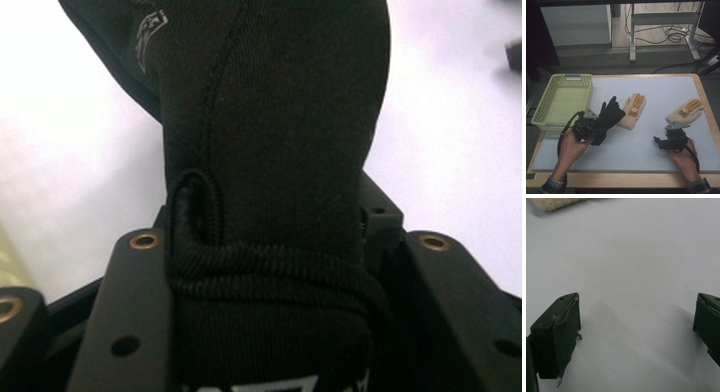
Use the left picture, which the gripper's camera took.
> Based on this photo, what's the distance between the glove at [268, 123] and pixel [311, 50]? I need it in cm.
Approx. 1.8 cm.
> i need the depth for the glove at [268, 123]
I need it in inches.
Approx. 2.7 in.
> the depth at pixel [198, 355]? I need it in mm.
Approx. 62 mm.
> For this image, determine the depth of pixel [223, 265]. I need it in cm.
Approx. 6.5 cm.
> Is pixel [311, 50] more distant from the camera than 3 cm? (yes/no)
Yes.
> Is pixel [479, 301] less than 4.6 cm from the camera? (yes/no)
No.
